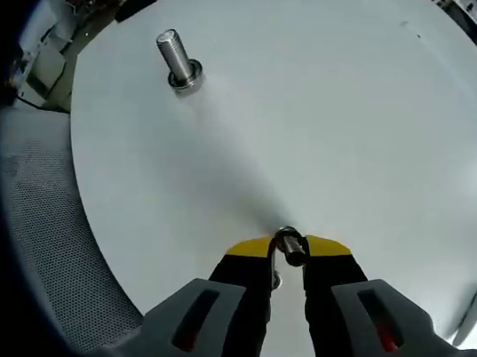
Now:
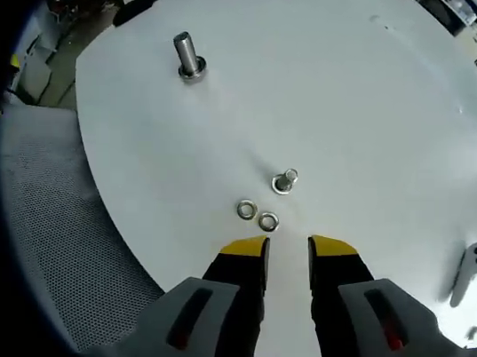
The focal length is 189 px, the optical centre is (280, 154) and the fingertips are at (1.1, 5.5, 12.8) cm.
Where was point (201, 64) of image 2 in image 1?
[195, 68]
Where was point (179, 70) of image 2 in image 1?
[170, 77]
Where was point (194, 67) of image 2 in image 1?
[187, 72]
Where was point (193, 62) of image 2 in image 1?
[184, 67]
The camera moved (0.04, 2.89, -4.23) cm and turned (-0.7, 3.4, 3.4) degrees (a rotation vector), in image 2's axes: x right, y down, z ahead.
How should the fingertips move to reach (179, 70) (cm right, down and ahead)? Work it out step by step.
In image 1: (170, 77)
Lens distortion: significant, but it mostly cancels in the depth
Without the rotation = (170, 77) rotated by (0.7, -3.4, -3.4) degrees = (149, 79)
Disparity in x = 149 - 179 = -30 px
Pixels from centre = 149 - 280 = -131 px
Depth = (focal length * move right - pixels from centre * move ahead) / disparity = (189 * 0.04 - (-131) * (-4.23)) / (-30) = (7.56 - 554.13) / (-30) = -546.57 / (-30) = 18.2 cm
Right of the camera: about -11.8 cm
Down from the camera: about -9.9 cm
Offset = (right, down, depth) - fingertips = (-11.8, -9.9, 18.2) - (1.1, 5.5, 12.8) = (-12.9, -15.4, 5.4) cm
Would the fingertips close on that exact spot? no
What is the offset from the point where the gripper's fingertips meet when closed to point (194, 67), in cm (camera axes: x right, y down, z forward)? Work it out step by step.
In image 1: (187, 72)
Lens distortion: significant, but it mostly cancels in the depth
Without the rotation = (187, 72) rotated by (0.7, -3.4, -3.4) degrees = (167, 73)
Disparity in x = 167 - 194 = -27 px
Pixels from centre = 167 - 280 = -113 px
Depth = (focal length * move right - pixels from centre * move ahead) / disparity = (189 * 0.04 - (-113) * (-4.23)) / (-27) = (7.56 - 477.99) / (-27) = -470.43 / (-27) = 17.4 cm
Right of the camera: about -9.3 cm
Down from the camera: about -9.6 cm
Offset = (right, down, depth) - fingertips = (-9.3, -9.6, 17.4) - (1.1, 5.5, 12.8) = (-10.4, -15.1, 4.6) cm
Would the fingertips close on that exact spot? no
